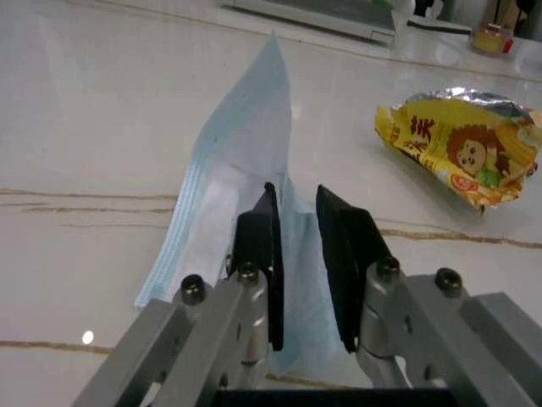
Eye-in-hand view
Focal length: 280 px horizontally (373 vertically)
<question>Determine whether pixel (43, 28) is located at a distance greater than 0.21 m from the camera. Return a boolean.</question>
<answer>True</answer>
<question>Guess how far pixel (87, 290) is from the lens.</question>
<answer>0.137 m</answer>
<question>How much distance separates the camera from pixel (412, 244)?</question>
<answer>0.178 m</answer>
